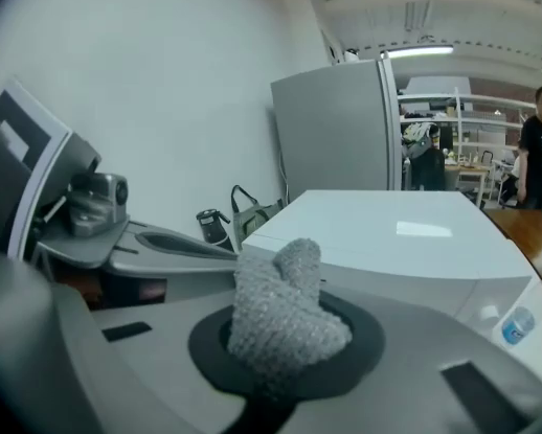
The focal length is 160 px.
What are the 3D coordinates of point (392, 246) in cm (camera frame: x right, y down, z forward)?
(18.4, 4.9, 20.0)

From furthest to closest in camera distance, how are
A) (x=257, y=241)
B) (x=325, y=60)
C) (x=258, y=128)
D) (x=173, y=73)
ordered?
(x=325, y=60)
(x=258, y=128)
(x=173, y=73)
(x=257, y=241)

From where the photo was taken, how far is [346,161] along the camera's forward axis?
65.5cm

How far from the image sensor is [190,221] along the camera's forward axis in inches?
22.16

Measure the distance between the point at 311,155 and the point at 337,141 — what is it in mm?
145

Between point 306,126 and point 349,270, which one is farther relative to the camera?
point 306,126

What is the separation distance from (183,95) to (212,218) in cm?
48.4

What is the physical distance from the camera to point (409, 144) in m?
1.054

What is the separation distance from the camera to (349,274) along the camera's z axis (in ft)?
0.648

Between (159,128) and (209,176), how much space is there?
10.07 inches

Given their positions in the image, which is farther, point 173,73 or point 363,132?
point 363,132

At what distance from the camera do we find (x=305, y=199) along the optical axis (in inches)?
17.47

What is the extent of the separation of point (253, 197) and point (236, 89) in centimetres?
56.2

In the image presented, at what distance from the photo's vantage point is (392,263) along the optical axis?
176 mm

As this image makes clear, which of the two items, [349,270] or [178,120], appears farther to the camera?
[178,120]

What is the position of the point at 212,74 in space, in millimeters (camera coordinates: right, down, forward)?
(-283, -628, 538)

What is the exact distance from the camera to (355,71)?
17.99 inches

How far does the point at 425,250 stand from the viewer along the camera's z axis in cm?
16.9

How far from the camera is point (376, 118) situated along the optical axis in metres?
0.512

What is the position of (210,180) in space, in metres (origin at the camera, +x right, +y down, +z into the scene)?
(-0.244, -0.144, 0.614)

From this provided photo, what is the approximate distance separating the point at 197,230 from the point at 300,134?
0.636 metres

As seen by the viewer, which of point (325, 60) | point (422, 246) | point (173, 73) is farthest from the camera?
point (325, 60)

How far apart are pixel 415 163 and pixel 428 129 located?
402mm
